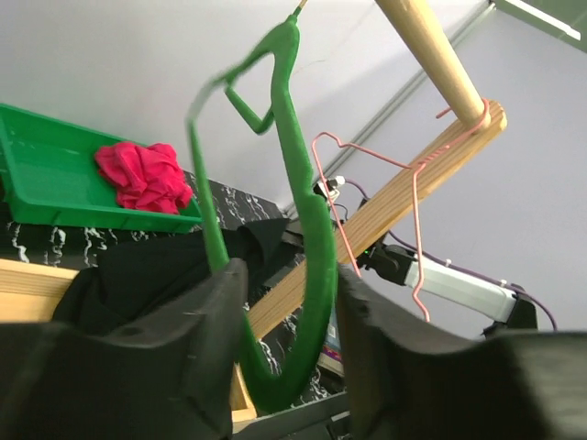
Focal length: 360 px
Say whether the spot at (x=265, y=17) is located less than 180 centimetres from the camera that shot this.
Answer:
Yes.
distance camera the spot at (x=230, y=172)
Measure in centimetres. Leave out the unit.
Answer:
114.5
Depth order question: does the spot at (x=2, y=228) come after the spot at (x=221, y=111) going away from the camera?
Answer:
No.
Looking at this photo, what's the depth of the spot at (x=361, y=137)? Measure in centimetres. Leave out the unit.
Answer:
127.2
